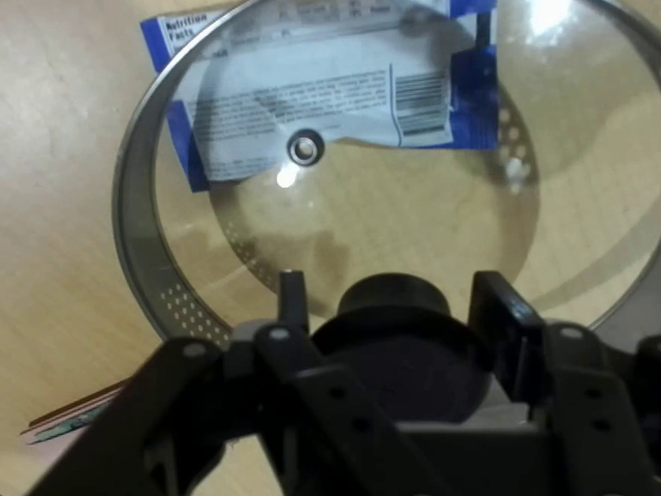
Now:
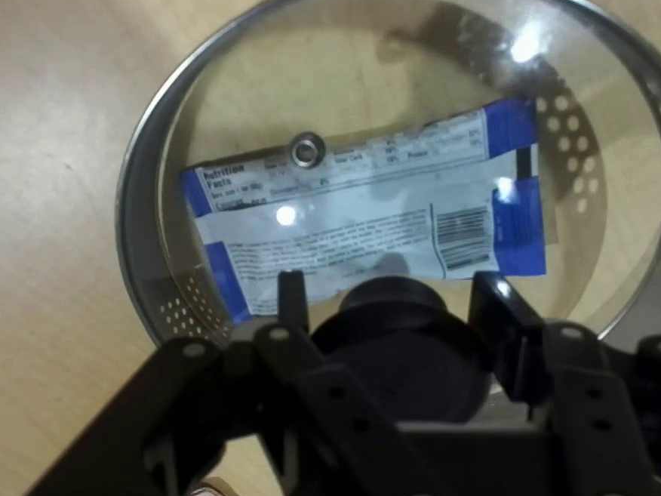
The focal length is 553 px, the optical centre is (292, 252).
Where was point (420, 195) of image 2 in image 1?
[381, 54]
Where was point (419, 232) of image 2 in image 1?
[377, 96]
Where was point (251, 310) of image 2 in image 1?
[209, 176]
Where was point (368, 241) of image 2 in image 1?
[327, 101]
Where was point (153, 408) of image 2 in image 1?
on the gripper
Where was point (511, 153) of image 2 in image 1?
[471, 17]
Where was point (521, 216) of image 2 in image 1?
[477, 87]
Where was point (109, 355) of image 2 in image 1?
[65, 228]
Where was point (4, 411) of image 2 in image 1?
out of view
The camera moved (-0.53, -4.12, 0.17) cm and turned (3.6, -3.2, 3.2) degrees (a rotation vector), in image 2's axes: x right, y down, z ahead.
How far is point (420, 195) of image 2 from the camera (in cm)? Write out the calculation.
Match in image 1: (381, 54)
Lens distortion: small
Corrected for the turn = (381, 54) rotated by (-3.6, 3.2, -3.2) degrees = (401, 85)
Parallax in y = 85 − 195 = -110 px
Pixels from centre = 85 − 252 = -167 px
Depth = (focal length × move down − pixels from centre × move ahead) / parallax = (553 × (-4.12) − (-167) × 0.17) / (-110) = (-2278.36 − (-28.39)) / (-110) = -2249.97 / (-110) = 20.5 cm
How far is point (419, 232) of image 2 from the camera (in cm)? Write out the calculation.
Match in image 1: (377, 96)
Lens distortion: small
Corrected for the turn = (377, 96) rotated by (-3.6, 3.2, -3.2) degrees = (399, 126)
Parallax in y = 126 − 232 = -106 px
Pixels from centre = 126 − 252 = -126 px
Depth = (focal length × move down − pixels from centre × move ahead) / parallax = (553 × (-4.12) − (-126) × 0.17) / (-106) = (-2278.36 − (-21.42)) / (-106) = -2256.94 / (-106) = 21.3 cm
